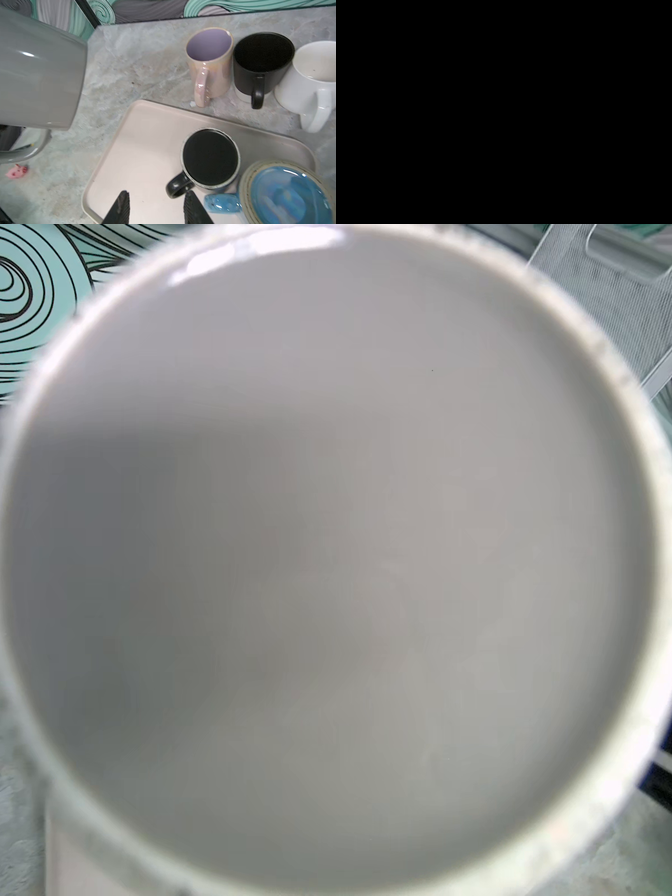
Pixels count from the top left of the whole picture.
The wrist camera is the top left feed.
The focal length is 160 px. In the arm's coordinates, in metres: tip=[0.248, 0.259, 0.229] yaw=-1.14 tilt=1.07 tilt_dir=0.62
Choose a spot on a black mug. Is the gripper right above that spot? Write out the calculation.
Black mug: at (210, 157)
Where the gripper would land: (196, 213)
Error right in the image ≈ 0.037 m
Error up in the image ≈ 0.060 m
Image right, in the arm's axes = (cos(yaw), sin(yaw)) = (cos(-1.14), sin(-1.14)) = (0.418, -0.909)
Image up, in the arm's axes = (-sin(yaw), cos(yaw)) = (0.909, 0.418)
Move = error right * image right + error up * image up = 0.037 * (0.418, -0.909) + 0.060 * (0.909, 0.418) = (0.070, -0.009) m
Target = tip + move = (0.248, 0.259) + (0.070, -0.009) = (0.318, 0.250) m
Distance to move = sqrt(0.070^2 + (-0.009)^2) = 0.071 m
Lined up (within 0.02 m)? 0.071 >= 0.02, so no
